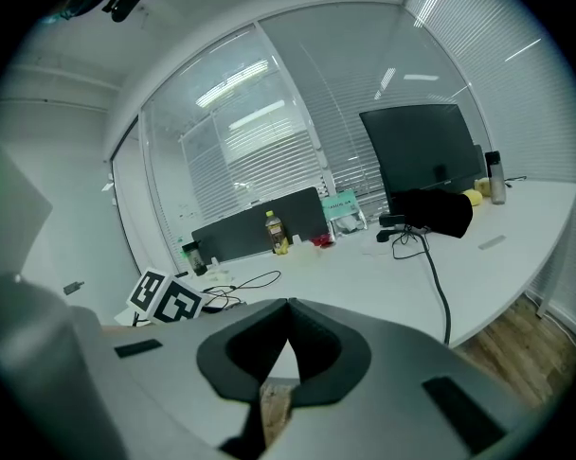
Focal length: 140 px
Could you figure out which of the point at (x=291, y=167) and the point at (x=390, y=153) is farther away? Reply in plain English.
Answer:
the point at (x=291, y=167)
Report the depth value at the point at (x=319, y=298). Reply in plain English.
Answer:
Roughly 0.286m.
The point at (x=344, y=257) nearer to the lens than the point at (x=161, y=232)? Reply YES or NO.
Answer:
YES
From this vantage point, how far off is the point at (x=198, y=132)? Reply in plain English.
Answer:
Estimated at 0.740m.
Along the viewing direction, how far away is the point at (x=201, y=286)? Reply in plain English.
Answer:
Maybe 0.552m.
